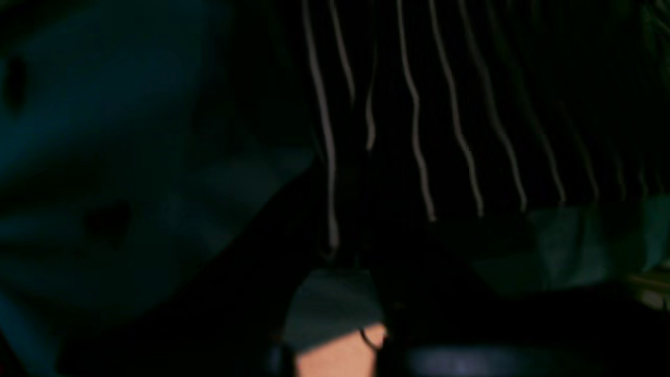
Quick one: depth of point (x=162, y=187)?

13.1cm

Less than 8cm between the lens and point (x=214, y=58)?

no

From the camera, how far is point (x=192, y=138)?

13.5cm

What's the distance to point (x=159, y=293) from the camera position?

13.3cm

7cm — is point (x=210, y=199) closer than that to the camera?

no

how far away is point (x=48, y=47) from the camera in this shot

11.2cm

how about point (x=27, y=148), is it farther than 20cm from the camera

no

